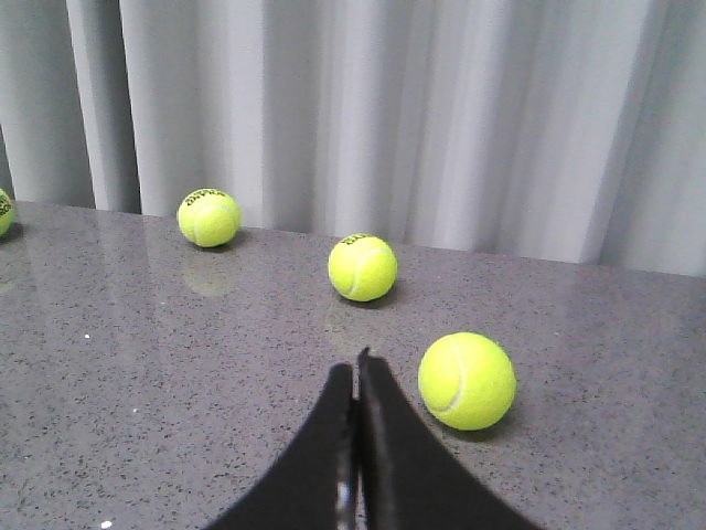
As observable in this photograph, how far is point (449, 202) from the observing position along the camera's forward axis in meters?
0.66

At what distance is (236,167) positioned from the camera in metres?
0.67

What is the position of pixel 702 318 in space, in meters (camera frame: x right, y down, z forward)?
(0.352, 0.066, 0.548)

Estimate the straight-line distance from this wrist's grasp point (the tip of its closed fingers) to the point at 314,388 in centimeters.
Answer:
30.6

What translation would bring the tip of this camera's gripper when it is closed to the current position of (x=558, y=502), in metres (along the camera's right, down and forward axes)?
(0.124, 0.120, 0.216)

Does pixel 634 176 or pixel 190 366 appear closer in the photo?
pixel 190 366

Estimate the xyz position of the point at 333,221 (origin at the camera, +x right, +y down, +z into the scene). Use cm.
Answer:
(-2.0, -4.0, 69.8)

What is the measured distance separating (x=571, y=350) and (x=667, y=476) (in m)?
0.14

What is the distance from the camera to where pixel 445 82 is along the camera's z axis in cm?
61.3

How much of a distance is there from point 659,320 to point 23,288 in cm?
61.4

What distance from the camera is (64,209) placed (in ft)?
2.29

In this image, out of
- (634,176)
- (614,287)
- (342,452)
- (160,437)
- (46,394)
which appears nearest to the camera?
(342,452)

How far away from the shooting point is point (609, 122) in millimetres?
588

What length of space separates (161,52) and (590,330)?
545 mm

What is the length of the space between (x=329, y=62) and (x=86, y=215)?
355mm

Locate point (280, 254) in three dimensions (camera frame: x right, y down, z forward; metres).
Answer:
(-0.079, 0.003, 0.621)

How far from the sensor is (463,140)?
0.62 metres

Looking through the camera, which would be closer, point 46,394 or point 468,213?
point 46,394

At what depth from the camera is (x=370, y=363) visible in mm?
111

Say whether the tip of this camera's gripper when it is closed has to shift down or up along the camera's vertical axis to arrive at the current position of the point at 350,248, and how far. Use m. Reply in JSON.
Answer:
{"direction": "up", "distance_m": 0.035}

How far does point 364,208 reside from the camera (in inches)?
26.27

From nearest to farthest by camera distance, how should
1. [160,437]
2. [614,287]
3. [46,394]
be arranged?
[160,437], [46,394], [614,287]

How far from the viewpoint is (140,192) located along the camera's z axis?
0.70 metres

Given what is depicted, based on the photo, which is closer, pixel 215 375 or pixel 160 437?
pixel 160 437

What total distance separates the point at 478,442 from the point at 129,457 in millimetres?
227

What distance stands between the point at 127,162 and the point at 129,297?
0.830 ft

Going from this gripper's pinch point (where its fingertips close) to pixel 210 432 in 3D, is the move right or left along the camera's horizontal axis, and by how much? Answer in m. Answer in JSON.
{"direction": "left", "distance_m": 0.096}
